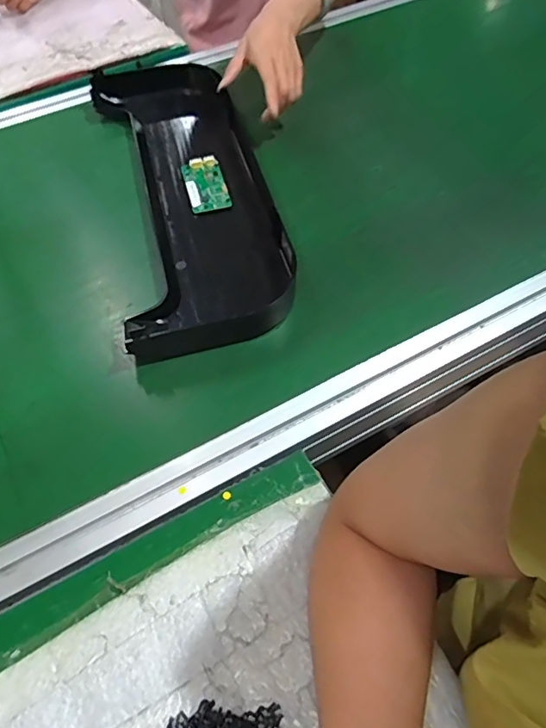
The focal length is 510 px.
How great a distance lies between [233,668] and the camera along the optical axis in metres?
0.36

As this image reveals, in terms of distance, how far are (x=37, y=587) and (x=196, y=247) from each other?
37.8 centimetres

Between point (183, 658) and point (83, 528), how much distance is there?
0.438 ft

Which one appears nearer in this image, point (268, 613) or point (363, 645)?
point (363, 645)

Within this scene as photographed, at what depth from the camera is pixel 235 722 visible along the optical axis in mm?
343

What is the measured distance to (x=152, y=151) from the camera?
693 mm

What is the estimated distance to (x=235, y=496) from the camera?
43.6 cm

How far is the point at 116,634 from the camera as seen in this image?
373 millimetres

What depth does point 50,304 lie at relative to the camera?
1.867ft

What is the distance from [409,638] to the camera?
319 mm

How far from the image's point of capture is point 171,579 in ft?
1.29

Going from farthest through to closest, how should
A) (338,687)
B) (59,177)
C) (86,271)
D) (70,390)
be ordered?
1. (59,177)
2. (86,271)
3. (70,390)
4. (338,687)

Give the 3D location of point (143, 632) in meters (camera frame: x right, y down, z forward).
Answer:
(-0.094, 0.194, 0.375)

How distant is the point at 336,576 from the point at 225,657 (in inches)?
4.26

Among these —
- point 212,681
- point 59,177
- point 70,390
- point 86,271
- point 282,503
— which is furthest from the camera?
point 59,177

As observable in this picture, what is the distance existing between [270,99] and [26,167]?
348mm

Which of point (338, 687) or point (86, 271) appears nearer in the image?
point (338, 687)

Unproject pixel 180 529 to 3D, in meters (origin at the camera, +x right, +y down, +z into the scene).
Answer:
(-0.076, 0.136, 0.423)

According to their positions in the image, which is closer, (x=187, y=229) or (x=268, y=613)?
(x=268, y=613)

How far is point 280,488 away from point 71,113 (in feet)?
2.09

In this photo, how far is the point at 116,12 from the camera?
0.89 metres

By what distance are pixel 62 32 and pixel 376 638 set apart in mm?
1010

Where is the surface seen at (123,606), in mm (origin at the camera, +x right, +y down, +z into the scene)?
(-111, 180, 384)
